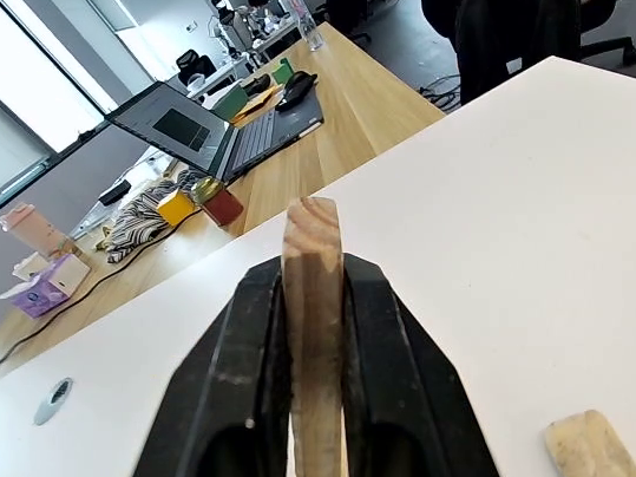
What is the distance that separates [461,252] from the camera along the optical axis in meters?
0.255

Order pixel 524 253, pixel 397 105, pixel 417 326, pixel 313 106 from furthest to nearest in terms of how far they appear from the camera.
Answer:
pixel 313 106 → pixel 397 105 → pixel 524 253 → pixel 417 326

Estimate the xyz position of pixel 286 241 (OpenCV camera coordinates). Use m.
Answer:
(-0.007, 0.001, 0.079)

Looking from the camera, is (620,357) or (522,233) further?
(522,233)

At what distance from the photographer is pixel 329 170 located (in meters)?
0.517

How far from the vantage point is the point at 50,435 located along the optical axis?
0.372 m

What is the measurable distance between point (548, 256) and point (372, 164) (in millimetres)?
238

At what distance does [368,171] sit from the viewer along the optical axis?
0.416 m

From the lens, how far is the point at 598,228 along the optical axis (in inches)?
8.47

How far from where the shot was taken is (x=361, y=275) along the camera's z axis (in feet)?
0.265

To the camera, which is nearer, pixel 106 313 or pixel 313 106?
pixel 106 313

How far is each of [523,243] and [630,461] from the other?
0.435ft

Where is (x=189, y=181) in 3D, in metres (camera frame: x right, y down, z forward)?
(-0.308, -0.137, 0.856)

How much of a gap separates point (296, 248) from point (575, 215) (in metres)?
0.228

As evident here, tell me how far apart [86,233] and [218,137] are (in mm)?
595

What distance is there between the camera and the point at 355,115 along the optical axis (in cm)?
62.8

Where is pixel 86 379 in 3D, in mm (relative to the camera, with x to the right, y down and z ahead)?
(-278, 169, 418)

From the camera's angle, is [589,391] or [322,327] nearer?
[322,327]

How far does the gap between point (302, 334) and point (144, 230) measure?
0.764 metres

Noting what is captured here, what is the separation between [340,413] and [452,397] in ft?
0.120

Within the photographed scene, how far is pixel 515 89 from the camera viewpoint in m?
0.378

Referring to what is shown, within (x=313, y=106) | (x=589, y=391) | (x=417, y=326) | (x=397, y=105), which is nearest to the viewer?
(x=417, y=326)

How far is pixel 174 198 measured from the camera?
0.711 metres
